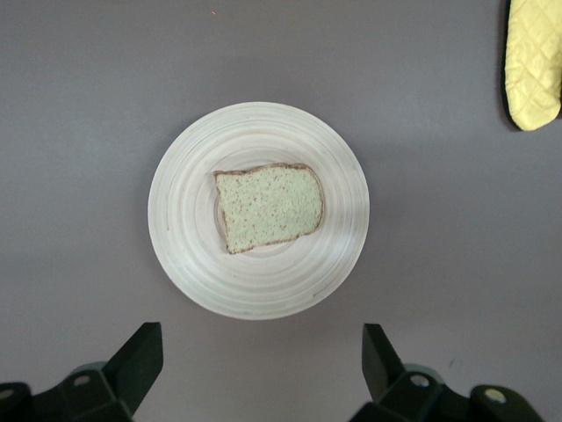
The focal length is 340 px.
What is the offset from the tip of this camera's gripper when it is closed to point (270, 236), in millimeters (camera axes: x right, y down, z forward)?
(-9, -31, 315)

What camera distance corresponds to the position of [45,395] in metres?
0.107

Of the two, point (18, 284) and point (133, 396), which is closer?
point (133, 396)

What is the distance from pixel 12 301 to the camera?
47.0cm

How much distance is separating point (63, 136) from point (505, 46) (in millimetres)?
645

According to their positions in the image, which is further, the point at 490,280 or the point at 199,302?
the point at 490,280

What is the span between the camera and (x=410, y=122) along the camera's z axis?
1.685ft

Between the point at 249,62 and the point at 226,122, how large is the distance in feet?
0.319

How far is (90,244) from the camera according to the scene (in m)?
0.473

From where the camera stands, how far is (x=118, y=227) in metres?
0.476

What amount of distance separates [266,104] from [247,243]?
0.188 meters

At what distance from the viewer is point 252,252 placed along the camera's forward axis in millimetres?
498

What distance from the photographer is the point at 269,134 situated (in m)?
0.458

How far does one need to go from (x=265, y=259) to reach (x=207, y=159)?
16.5cm

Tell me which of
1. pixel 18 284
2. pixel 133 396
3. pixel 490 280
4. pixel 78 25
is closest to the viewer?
pixel 133 396

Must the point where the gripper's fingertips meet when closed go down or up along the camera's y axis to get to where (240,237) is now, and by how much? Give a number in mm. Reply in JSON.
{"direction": "up", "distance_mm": 30}

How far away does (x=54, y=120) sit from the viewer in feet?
1.436

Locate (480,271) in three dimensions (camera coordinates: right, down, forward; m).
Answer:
(0.336, 0.096, 0.576)

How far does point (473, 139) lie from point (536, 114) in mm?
100

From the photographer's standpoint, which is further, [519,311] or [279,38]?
[519,311]

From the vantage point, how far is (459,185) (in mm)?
543

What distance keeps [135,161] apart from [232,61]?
0.189 metres

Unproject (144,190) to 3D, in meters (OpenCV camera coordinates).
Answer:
(-0.194, -0.034, 0.473)

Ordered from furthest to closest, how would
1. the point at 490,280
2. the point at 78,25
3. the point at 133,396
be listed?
the point at 490,280, the point at 78,25, the point at 133,396

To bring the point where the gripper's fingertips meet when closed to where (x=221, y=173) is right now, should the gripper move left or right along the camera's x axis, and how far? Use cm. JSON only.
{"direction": "left", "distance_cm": 7.2}

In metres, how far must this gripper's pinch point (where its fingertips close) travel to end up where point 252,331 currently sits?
0.394

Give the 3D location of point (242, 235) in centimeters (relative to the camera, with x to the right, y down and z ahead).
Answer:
(-5.7, 2.8, 47.2)
